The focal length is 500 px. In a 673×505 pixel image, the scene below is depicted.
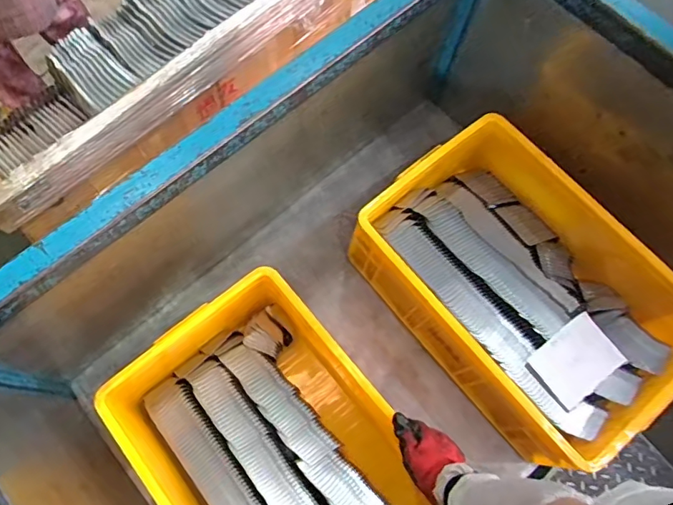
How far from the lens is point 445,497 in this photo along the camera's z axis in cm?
60.7

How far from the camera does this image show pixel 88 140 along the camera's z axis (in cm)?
111.2

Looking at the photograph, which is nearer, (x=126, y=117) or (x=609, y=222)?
(x=609, y=222)

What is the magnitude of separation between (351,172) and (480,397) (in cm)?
49.7

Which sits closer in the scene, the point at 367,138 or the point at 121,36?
the point at 367,138

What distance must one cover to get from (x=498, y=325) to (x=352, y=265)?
11.49 inches

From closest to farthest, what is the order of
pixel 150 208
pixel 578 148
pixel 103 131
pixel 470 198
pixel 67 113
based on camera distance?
1. pixel 150 208
2. pixel 578 148
3. pixel 470 198
4. pixel 103 131
5. pixel 67 113

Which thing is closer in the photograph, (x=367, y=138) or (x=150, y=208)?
(x=150, y=208)

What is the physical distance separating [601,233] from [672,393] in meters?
0.265

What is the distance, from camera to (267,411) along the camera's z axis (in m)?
0.815

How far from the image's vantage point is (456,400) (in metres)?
0.910

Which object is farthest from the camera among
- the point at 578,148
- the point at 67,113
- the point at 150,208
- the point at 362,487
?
the point at 67,113

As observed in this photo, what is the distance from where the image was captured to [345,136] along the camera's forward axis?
0.942m

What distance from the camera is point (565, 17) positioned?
2.486ft

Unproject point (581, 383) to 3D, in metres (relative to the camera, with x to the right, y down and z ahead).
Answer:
(0.372, 0.200, 0.797)

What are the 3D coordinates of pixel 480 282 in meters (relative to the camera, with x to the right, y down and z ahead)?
(0.236, 0.049, 0.846)

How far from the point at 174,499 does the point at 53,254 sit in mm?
402

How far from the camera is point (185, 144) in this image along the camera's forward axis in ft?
1.939

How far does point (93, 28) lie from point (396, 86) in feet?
3.355

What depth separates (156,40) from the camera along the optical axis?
4.907ft

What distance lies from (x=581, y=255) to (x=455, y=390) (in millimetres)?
339

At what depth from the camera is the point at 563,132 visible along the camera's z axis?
878 millimetres

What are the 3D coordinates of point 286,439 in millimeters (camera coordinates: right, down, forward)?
(-82, 302, 806)
